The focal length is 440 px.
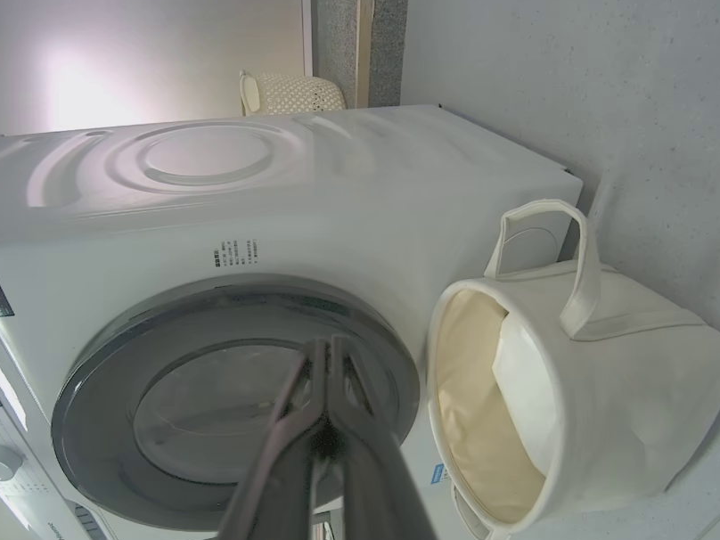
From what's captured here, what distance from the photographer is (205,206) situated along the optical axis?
17.45 inches

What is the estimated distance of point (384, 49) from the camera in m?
1.023

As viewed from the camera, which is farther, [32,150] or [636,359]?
[32,150]

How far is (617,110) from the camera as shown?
55.4 centimetres

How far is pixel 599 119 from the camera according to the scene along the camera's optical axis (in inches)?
22.93

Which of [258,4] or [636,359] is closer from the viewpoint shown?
[636,359]

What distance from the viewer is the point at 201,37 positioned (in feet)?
3.800

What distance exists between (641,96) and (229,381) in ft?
1.982

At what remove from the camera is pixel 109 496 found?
0.558 meters

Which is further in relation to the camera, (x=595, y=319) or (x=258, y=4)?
(x=258, y=4)

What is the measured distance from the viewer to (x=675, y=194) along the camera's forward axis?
49.3cm

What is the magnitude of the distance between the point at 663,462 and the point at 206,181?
0.563 m

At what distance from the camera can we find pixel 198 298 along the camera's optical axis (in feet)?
1.480

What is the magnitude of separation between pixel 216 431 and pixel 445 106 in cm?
74.1

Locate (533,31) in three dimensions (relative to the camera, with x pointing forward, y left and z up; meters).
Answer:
(0.675, -0.252, 0.349)

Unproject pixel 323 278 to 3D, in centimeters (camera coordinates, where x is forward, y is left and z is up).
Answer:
(51.8, 4.4, -1.1)

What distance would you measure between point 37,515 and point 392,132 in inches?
30.86

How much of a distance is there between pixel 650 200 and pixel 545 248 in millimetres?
131

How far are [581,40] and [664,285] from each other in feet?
1.076

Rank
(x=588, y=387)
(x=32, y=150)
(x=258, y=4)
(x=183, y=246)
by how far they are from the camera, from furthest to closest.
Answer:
1. (x=258, y=4)
2. (x=32, y=150)
3. (x=183, y=246)
4. (x=588, y=387)

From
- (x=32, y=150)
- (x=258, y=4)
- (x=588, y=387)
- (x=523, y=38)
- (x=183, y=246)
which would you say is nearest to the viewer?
(x=588, y=387)

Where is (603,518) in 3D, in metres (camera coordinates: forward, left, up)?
(0.630, -0.346, -0.355)

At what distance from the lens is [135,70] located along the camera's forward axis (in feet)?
3.722
